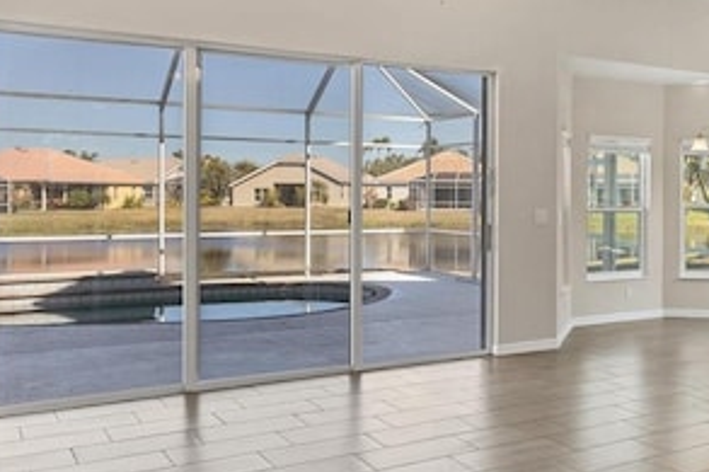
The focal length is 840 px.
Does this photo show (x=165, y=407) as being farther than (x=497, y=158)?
No

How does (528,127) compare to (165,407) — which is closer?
(165,407)

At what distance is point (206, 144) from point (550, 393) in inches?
114

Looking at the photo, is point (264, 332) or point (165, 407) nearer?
point (165, 407)

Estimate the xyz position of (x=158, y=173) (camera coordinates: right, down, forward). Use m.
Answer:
(-1.27, -0.43, 6.00)

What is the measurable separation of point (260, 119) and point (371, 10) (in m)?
1.15

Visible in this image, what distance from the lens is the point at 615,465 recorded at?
4.04 m

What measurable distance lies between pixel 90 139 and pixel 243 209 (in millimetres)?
1068

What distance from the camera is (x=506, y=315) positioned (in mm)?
6851

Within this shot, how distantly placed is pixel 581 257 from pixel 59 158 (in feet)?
16.1

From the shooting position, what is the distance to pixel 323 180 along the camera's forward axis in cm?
640

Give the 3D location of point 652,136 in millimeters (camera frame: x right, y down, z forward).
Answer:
(3195, -1067, 8606)

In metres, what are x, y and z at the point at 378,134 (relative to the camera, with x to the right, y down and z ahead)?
(0.21, -0.79, 6.54)

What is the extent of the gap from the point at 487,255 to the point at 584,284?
1.94 m

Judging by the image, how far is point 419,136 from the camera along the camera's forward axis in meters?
6.81

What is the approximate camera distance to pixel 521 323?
6911mm

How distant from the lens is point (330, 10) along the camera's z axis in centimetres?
614

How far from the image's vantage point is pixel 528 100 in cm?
678

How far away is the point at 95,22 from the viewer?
559 cm

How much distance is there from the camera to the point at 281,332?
7.31 m

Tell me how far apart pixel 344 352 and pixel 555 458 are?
257 centimetres
